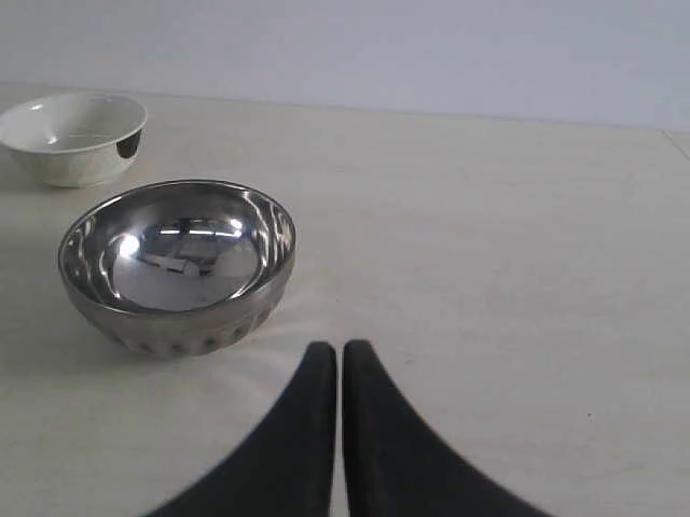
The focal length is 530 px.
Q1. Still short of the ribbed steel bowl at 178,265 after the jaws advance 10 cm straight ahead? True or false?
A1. True

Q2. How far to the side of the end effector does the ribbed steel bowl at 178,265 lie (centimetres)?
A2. Best guess: 11.8 cm to the left.

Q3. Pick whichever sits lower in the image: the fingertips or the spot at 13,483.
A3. In the image, the spot at 13,483 appears lower than the fingertips.

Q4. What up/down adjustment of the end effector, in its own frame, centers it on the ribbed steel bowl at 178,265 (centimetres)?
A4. Shift 8.5 cm down.

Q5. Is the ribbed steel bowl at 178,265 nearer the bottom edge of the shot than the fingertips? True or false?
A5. False.

